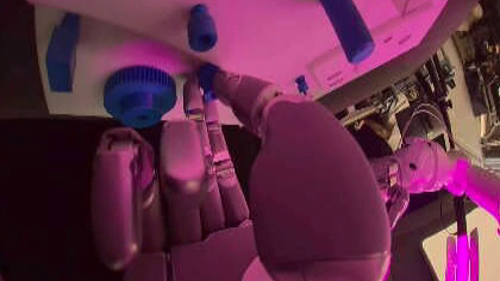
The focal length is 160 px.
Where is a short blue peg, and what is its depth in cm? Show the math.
Location: (200, 27)
Edges: (202, 5), (202, 51)
Apparent size = 51 − 5 = 46 px
Real size ≈ 1.8 cm
Distance from the camera = focal length × real size ÷ apparent size = 160 × 1.8 ÷ 46 = 6.3 cm
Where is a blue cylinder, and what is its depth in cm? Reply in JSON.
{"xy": [348, 19], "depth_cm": 6.4}
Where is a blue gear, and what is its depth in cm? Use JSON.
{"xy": [139, 95], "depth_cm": 9.9}
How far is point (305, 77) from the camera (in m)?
0.205
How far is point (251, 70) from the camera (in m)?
0.142
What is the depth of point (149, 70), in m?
0.097
